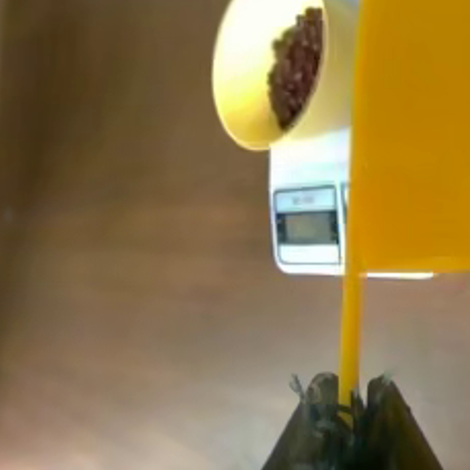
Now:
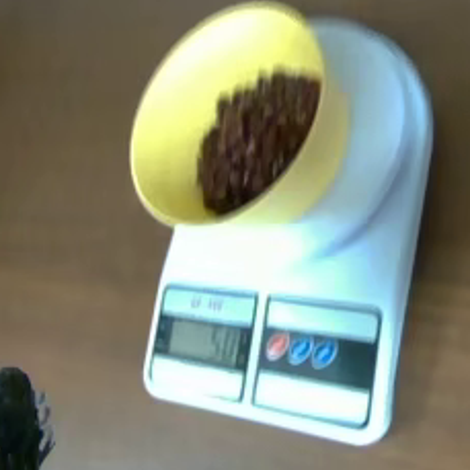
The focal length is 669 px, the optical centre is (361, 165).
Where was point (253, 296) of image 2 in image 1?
[332, 186]
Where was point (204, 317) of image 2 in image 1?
[303, 208]
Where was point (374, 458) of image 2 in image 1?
[442, 286]
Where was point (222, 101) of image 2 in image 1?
[275, 43]
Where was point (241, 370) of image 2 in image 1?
[336, 242]
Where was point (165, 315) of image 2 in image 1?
[279, 213]
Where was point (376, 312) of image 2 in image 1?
hidden
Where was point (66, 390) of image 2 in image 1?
[233, 281]
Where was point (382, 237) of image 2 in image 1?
hidden
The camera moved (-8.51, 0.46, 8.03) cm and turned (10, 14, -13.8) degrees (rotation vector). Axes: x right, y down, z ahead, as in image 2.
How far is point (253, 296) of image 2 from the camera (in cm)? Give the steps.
Same point in image 1: (332, 186)
Lens distortion: small
Corrected for the turn = (332, 186) rotated by (-10, -14, 13.8) degrees = (143, 279)
Parallax in x = 143 - 253 = -110 px
Pixels from centre = 143 - 361 = -218 px
Depth = (focal length * move right - pixels from centre * move ahead) / parallax = (669 * (-8.51) - (-218) * 8.03) / (-110) = (-5693.19 - (-1750.54)) / (-110) = -3942.65 / (-110) = 35.8 cm
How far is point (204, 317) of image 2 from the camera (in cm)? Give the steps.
Same point in image 1: (303, 208)
Lens distortion: small
Corrected for the turn = (303, 208) rotated by (-10, -14, 13.8) degrees = (104, 296)
Parallax in x = 104 - 204 = -100 px
Pixels from centre = 104 - 361 = -257 px
Depth = (focal length * move right - pixels from centre * move ahead) / parallax = (669 * (-8.51) - (-257) * 8.03) / (-100) = (-5693.19 - (-2063.71)) / (-100) = -3629.48 / (-100) = 36.3 cm
